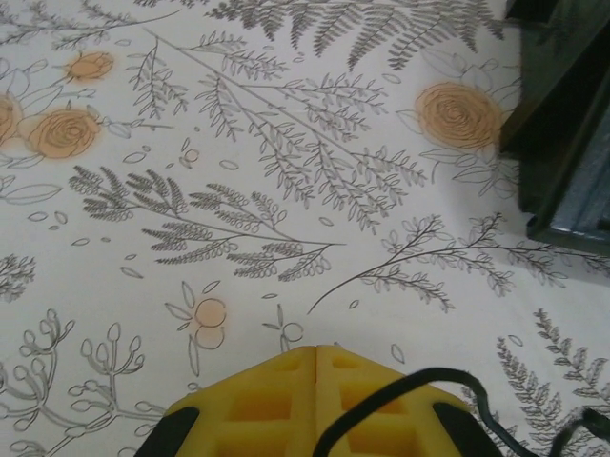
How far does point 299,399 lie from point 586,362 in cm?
11.6

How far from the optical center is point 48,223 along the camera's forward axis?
141mm

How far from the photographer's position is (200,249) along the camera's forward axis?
0.456 feet

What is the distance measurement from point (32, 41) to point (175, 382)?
0.179 metres

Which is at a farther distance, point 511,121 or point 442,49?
point 442,49

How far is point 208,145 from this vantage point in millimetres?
158

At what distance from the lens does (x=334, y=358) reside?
0.272ft

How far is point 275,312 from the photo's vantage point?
130mm

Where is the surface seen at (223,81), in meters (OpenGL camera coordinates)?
(-0.040, 0.070, -0.174)

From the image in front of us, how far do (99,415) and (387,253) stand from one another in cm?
11.0

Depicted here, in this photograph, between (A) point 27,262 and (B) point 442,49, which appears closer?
(A) point 27,262

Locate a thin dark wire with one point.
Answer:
(380, 396)

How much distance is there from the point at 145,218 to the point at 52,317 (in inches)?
1.80

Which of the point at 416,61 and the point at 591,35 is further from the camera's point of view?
the point at 416,61

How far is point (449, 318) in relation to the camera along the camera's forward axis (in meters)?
0.132

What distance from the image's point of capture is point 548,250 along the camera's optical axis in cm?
14.4

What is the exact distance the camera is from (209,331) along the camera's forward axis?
127 millimetres

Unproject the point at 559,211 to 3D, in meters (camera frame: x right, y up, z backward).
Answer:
(0.076, 0.005, -0.111)
